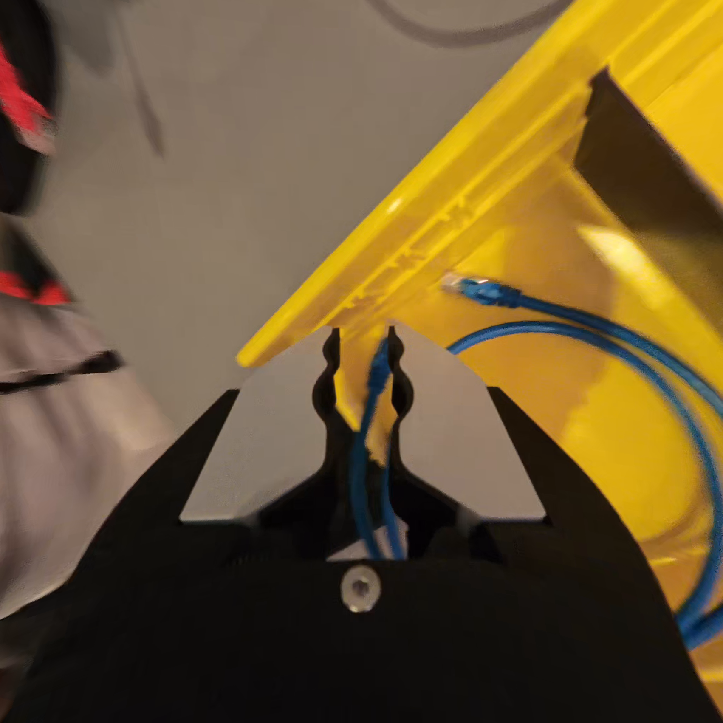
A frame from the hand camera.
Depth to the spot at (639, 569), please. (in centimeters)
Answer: 5.7 cm
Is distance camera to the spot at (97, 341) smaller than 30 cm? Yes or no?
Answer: no
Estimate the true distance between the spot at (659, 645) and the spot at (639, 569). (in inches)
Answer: 0.4 in
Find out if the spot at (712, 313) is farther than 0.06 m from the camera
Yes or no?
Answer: yes
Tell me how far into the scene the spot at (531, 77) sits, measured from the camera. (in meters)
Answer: 0.072 m
